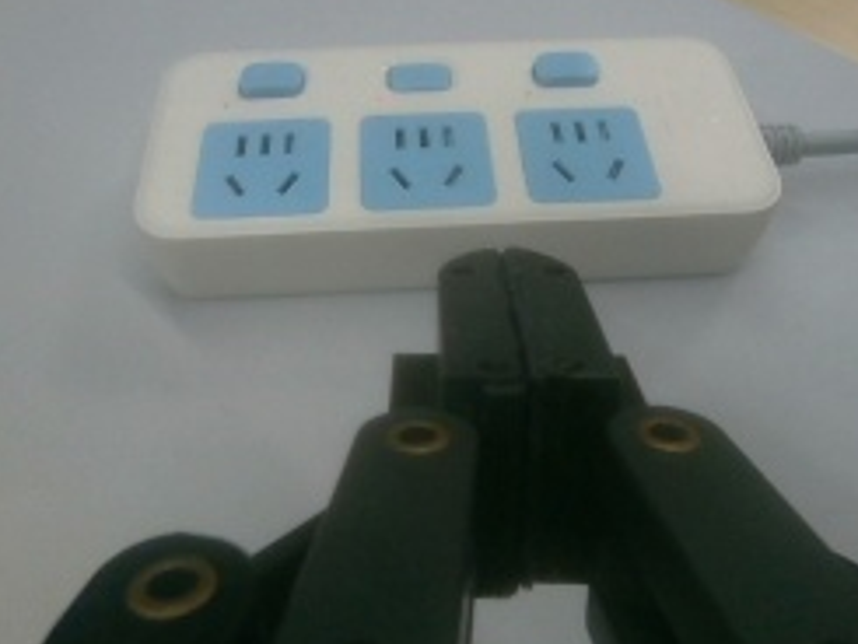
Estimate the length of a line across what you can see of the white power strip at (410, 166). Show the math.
True size ≈ 16.3 cm
Opposite edges: (143, 177), (766, 152)
Size in the image = √((766 − 143)² + (177 − 152)²) = 624 px
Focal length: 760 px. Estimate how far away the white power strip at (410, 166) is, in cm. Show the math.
Depth = focal length × true size / size in the image = 760 × 16.3 / 624 = 19.9 cm
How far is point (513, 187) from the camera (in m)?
0.19
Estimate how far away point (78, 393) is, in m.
0.19
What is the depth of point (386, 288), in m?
0.21
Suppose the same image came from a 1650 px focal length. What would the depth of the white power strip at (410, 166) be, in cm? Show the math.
Depth = focal length × true size / size in the image = 1650 × 16.3 / 624 = 43.1 cm
